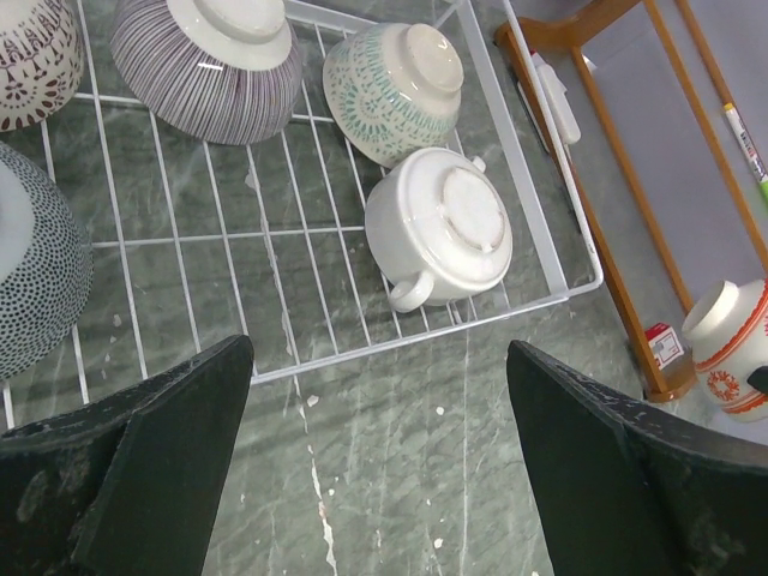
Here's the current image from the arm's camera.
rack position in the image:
x=399, y=342
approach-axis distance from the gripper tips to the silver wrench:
no silver wrench visible
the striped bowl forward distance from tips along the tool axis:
16.8 centimeters
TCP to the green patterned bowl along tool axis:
22.6 centimeters
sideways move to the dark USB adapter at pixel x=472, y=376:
not found
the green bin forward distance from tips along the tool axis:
not in this picture
